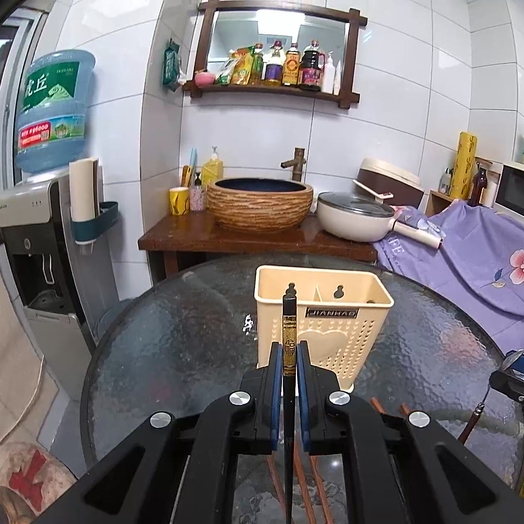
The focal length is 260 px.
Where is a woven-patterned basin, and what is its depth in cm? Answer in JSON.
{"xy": [259, 206], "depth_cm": 74.9}
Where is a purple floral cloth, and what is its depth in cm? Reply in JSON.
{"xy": [501, 285], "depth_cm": 66.0}
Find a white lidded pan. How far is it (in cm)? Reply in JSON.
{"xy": [354, 216], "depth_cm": 77.5}
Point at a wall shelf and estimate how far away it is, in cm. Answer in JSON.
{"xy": [274, 92], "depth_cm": 88.7}
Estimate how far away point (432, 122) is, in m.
0.998
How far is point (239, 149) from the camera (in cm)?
103.2
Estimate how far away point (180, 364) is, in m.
0.342
